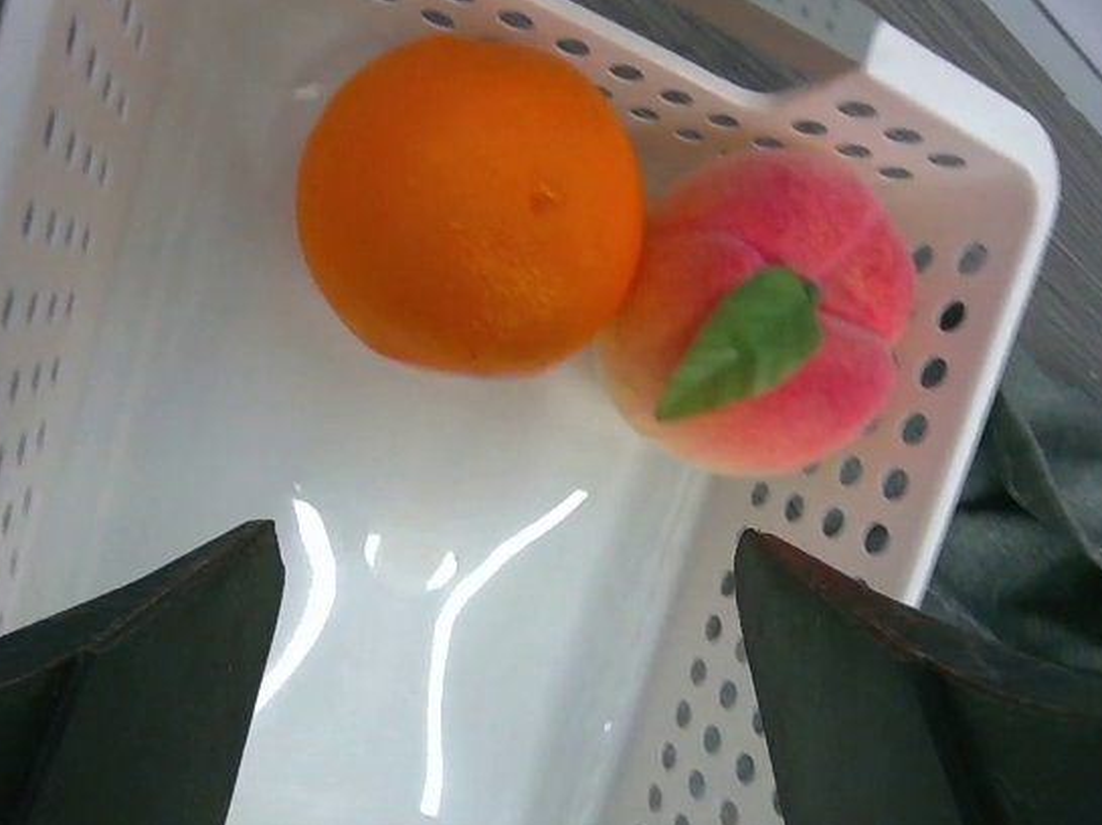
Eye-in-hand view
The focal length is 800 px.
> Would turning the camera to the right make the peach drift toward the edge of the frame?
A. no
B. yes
A
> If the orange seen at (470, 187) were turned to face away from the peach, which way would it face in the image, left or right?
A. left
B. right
A
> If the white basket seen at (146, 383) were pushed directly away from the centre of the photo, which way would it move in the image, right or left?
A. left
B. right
A
